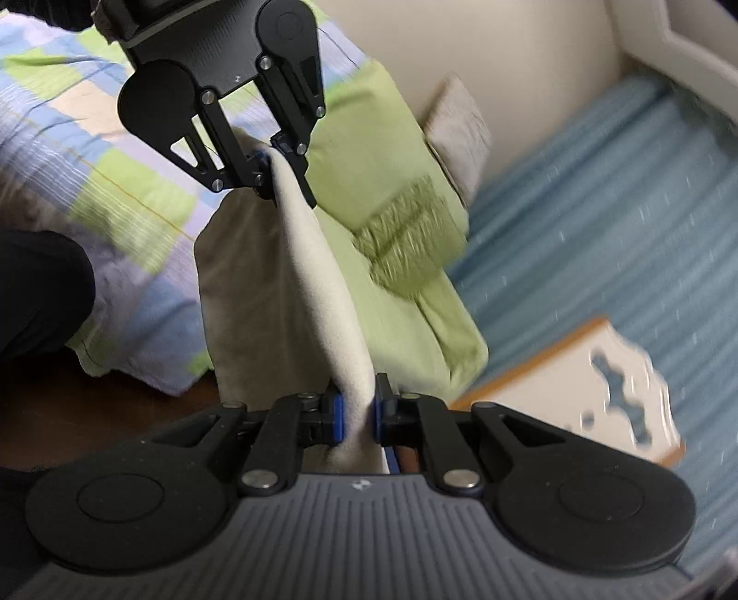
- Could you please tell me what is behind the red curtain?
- The curtain is actually blue, and what is behind it can't be seen.
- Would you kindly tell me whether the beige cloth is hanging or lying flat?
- The beige cloth is hanging, held up by the grippers.
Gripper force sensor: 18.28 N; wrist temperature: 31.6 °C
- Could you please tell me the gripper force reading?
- The gripper force reading is 18.28 N.
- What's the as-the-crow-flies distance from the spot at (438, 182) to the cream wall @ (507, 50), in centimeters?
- approx. 78.2 centimeters
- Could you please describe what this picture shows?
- Two black grippers are holding a piece of beige cloth in a room with a patchwork bedspread, a light green seat with cushions, and blue curtains.
